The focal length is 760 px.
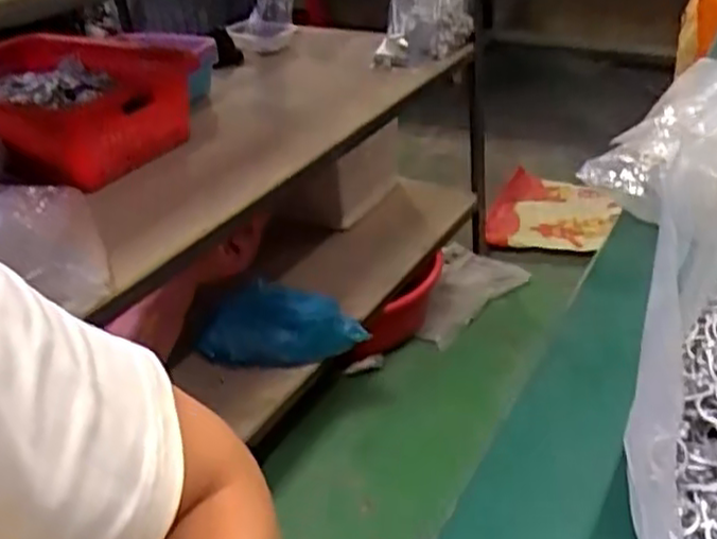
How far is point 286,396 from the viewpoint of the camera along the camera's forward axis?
4.321 feet

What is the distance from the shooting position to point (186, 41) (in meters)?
1.161

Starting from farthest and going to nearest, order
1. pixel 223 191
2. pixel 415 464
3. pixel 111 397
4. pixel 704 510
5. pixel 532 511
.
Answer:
pixel 415 464 → pixel 223 191 → pixel 532 511 → pixel 704 510 → pixel 111 397

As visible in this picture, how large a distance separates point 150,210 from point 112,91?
23.3 centimetres

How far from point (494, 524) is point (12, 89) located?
1183mm

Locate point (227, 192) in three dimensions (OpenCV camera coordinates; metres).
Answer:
(-0.209, -0.123, 1.212)

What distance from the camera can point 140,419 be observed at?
30.3 cm

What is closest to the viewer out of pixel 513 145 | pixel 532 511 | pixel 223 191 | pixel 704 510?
pixel 704 510

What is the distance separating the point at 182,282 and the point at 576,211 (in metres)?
0.953

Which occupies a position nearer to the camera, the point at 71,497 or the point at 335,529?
the point at 71,497

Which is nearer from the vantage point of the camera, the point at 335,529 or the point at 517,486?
the point at 517,486

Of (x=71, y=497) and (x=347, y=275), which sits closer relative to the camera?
(x=71, y=497)

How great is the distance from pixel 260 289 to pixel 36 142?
42.8cm

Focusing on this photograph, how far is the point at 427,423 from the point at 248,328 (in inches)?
15.58

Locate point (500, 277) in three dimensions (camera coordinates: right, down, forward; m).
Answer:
(0.336, 0.019, 1.803)

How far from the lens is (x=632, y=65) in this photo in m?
2.020

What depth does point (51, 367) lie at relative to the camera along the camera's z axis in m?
0.274

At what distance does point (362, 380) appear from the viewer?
157.6 cm

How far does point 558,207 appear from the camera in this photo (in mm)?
1886

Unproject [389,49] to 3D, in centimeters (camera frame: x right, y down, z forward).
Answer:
(5.8, -41.0, 141.5)

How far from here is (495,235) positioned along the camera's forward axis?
2.018m

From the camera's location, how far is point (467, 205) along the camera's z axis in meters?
1.662

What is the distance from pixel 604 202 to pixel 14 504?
66.44 inches
